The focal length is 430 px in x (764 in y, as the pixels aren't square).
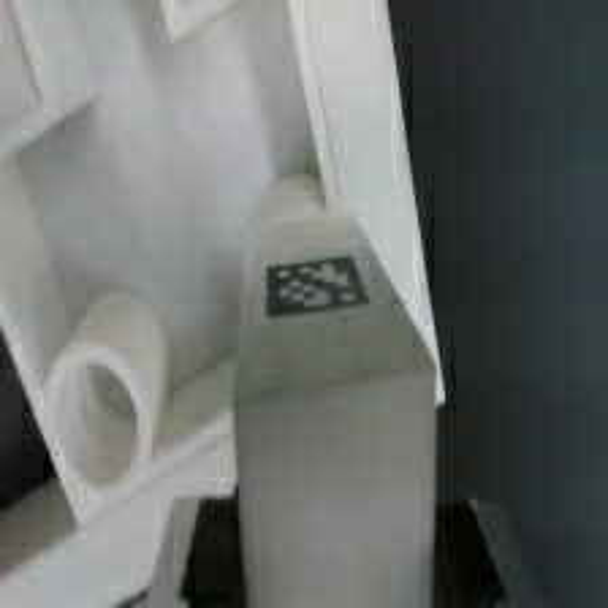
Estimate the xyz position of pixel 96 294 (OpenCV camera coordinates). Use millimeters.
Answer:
(-77, -1, 157)

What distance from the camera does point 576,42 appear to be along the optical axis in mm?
151

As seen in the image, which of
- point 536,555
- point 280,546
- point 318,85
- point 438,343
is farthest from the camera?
point 536,555

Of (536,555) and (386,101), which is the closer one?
(386,101)

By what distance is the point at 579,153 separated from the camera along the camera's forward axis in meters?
0.16

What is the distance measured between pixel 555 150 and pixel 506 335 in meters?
0.04

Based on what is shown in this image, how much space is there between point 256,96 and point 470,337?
9.9 centimetres

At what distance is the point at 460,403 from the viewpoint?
0.18 m

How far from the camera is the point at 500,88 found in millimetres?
152

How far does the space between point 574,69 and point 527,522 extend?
110 millimetres

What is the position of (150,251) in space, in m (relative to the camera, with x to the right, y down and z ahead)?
(-0.057, -0.010, 0.155)

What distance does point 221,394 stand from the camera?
15.2 cm

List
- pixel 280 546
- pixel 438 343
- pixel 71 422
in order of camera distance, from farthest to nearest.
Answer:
pixel 438 343, pixel 71 422, pixel 280 546

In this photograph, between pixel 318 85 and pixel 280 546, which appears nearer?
pixel 280 546

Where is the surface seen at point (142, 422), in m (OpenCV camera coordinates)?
(-0.054, 0.023, 0.141)

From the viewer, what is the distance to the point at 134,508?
14.7 centimetres

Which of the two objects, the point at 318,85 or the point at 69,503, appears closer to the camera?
the point at 318,85

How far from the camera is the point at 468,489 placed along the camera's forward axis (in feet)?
0.61

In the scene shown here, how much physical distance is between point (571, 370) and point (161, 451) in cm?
16.2

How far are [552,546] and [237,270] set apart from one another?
6.22 inches

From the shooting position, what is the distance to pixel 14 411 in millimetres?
165

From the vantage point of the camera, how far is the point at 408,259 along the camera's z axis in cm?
13.5
